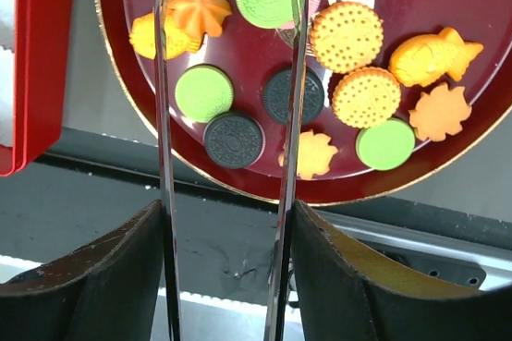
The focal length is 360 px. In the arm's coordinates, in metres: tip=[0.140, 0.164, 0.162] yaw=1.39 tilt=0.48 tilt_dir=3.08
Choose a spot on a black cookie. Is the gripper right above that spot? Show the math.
Black cookie: at (233, 136)
Going straight down, the gripper lands at: (240, 116)
Offset right in the image: about -0.006 m
Offset up in the image: about -0.015 m
Image right, in the arm's axes = (cos(yaw), sin(yaw)) = (cos(1.39), sin(1.39)) = (0.180, 0.984)
Image up, in the arm's axes = (-sin(yaw), cos(yaw)) = (-0.984, 0.180)
Move = offset right * image right + offset up * image up = -0.006 * (0.180, 0.984) + (-0.015) * (-0.984, 0.180) = (0.014, -0.009) m
New position = tip + move = (0.140, 0.164) + (0.014, -0.009) = (0.154, 0.155) m
Distance to move = sqrt(0.014^2 + (-0.009)^2) = 0.017 m
Lined up (within 0.02 m)? 0.017 < 0.02, so yes
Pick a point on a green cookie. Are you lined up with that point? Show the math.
Green cookie: at (204, 94)
Going straight down, the gripper lands at: (240, 116)
Offset right in the image: about -0.029 m
Offset up in the image: about 0.013 m
Image right, in the arm's axes = (cos(yaw), sin(yaw)) = (cos(1.39), sin(1.39)) = (0.180, 0.984)
Image up, in the arm's axes = (-sin(yaw), cos(yaw)) = (-0.984, 0.180)
Move = offset right * image right + offset up * image up = -0.029 * (0.180, 0.984) + 0.013 * (-0.984, 0.180) = (-0.018, -0.026) m
New position = tip + move = (0.140, 0.164) + (-0.018, -0.026) = (0.122, 0.138) m
Distance to move = sqrt((-0.018)^2 + (-0.026)^2) = 0.032 m
Lined up (within 0.02 m)? 0.032 >= 0.02, so no
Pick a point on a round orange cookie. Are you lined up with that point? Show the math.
Round orange cookie: at (367, 96)
Going straight down, the gripper lands at: (240, 116)
Offset right in the image: about 0.090 m
Offset up in the image: about 0.018 m
Image right, in the arm's axes = (cos(yaw), sin(yaw)) = (cos(1.39), sin(1.39)) = (0.180, 0.984)
Image up, in the arm's axes = (-sin(yaw), cos(yaw)) = (-0.984, 0.180)
Move = offset right * image right + offset up * image up = 0.090 * (0.180, 0.984) + 0.018 * (-0.984, 0.180) = (-0.002, 0.092) m
New position = tip + move = (0.140, 0.164) + (-0.002, 0.092) = (0.138, 0.256) m
Distance to move = sqrt((-0.002)^2 + 0.092^2) = 0.092 m
Lined up (within 0.02 m)? 0.092 >= 0.02, so no
